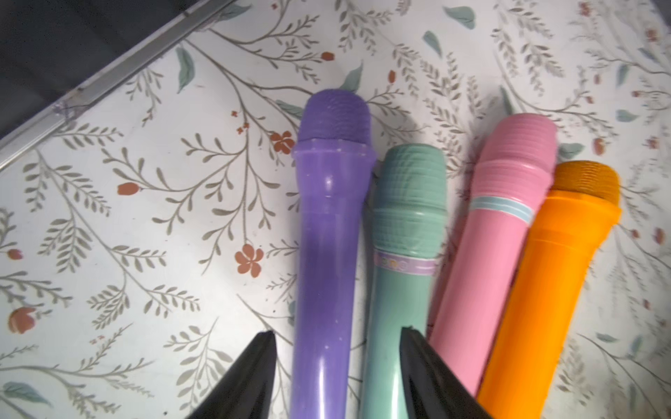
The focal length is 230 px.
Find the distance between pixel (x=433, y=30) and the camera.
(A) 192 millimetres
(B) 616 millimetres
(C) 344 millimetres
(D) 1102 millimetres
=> A
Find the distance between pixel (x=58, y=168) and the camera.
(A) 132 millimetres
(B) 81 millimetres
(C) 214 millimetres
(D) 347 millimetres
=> A
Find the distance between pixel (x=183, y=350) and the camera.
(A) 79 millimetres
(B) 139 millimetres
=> B
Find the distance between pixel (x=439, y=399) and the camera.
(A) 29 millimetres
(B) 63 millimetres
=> B
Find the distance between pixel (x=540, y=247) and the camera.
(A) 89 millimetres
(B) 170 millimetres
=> B
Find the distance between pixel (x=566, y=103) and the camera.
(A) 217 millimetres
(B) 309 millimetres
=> A
